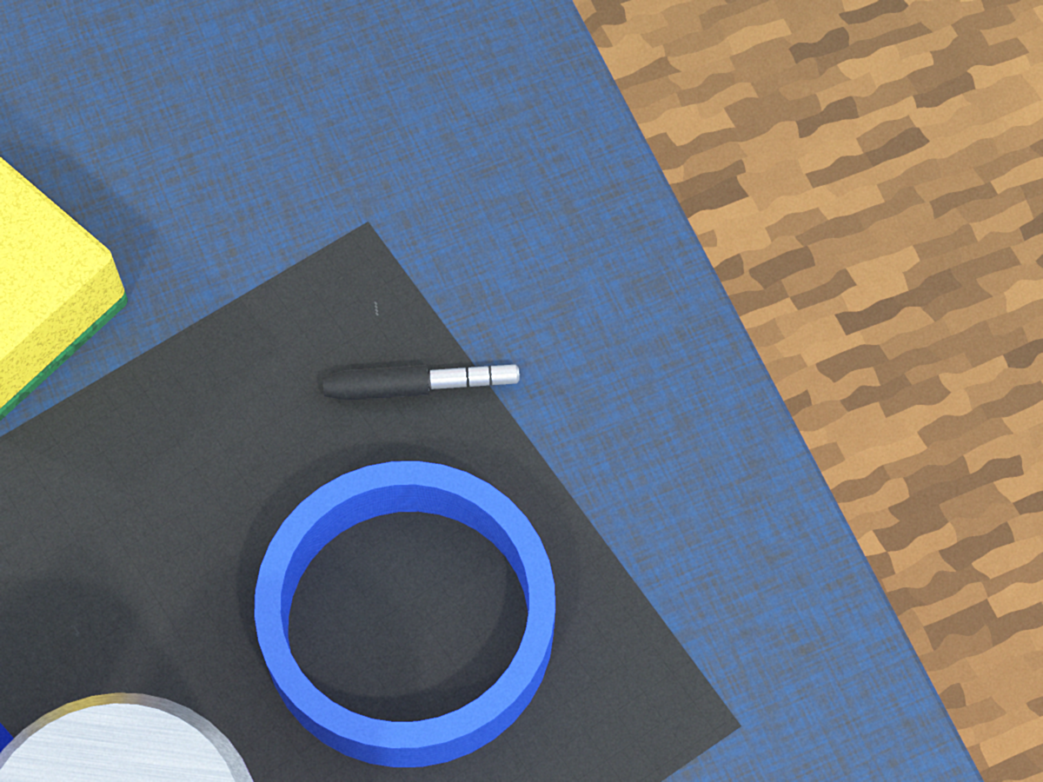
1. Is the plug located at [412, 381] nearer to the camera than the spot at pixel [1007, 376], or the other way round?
The plug located at [412, 381]
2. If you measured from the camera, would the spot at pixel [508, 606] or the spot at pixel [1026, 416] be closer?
The spot at pixel [508, 606]
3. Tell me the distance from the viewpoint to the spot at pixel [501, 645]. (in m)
0.649 meters
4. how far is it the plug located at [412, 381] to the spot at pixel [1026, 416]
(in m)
0.870 meters
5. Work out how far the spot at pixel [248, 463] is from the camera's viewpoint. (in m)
0.673 meters
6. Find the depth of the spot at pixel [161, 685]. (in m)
0.643 meters
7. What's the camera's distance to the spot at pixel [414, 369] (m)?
0.677 meters
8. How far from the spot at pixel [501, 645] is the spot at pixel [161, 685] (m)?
0.107 meters
